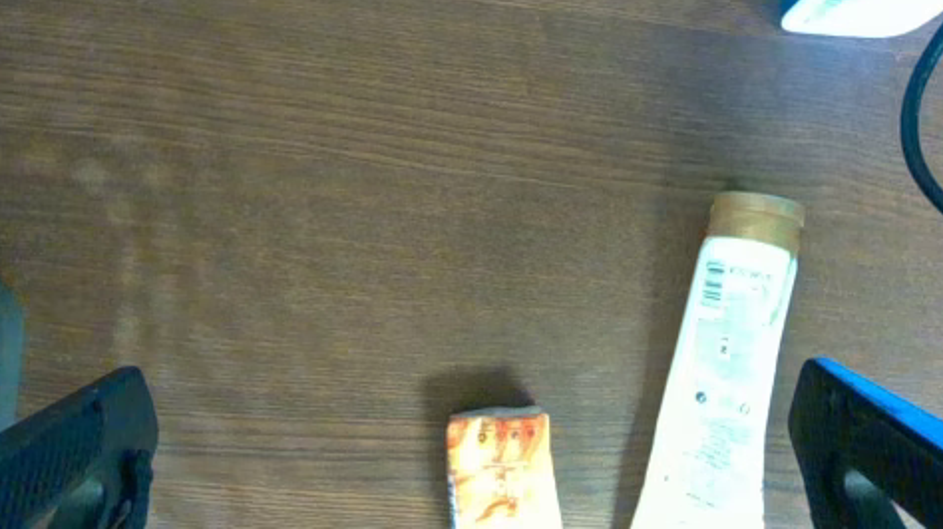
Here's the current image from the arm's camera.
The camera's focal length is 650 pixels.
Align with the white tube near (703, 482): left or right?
right
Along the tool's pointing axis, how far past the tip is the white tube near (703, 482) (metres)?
0.162 metres
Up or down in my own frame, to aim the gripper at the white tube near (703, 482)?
down
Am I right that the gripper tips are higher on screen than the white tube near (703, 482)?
yes
